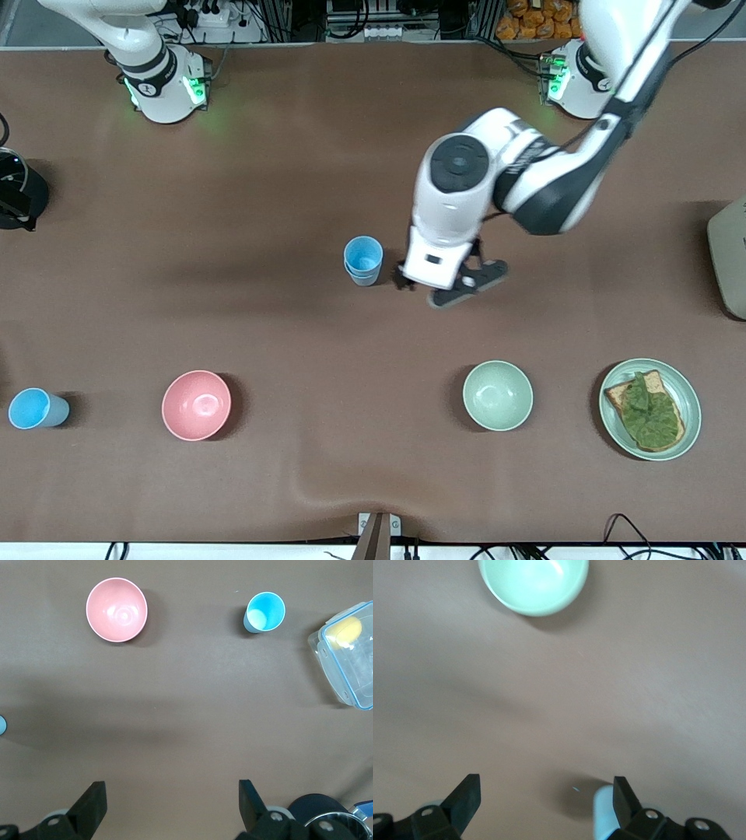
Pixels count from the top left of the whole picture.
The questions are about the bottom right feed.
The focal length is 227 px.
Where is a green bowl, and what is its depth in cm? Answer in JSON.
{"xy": [533, 584], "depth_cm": 32.4}
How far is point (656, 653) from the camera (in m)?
0.345
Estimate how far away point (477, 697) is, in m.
0.360
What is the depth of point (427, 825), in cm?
9.5
